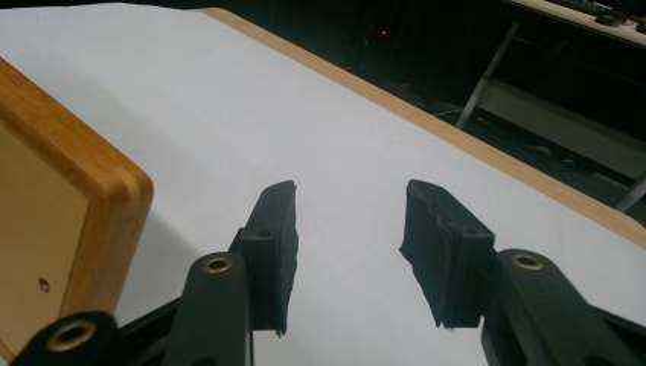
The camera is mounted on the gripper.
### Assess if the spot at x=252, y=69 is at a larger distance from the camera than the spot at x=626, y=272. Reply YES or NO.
YES.

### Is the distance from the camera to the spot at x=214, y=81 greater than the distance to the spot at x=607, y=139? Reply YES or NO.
NO.

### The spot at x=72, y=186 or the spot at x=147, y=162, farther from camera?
The spot at x=147, y=162.

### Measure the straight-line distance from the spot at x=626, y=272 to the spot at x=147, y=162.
45cm.

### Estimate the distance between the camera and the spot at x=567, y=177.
166cm.

